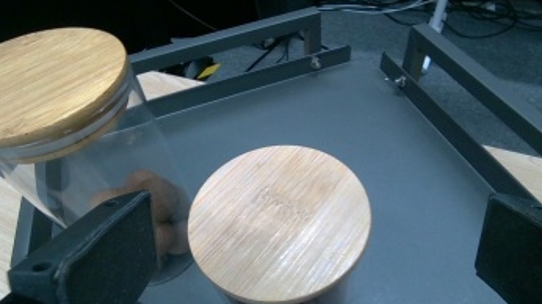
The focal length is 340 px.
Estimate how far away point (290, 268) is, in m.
0.111
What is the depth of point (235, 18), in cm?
154.4
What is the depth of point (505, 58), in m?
1.470
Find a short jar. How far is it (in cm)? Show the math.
Pixel: (279, 226)
Edge pixels: (189, 220), (351, 269)
Size in the image = sqrt((351 - 189)^2 + (269 - 220)^2) = 169 px
Real size: about 6.1 cm
Distance from the camera = focal length * real size / size in the image = 340 * 6.1 / 169 = 12.3 cm
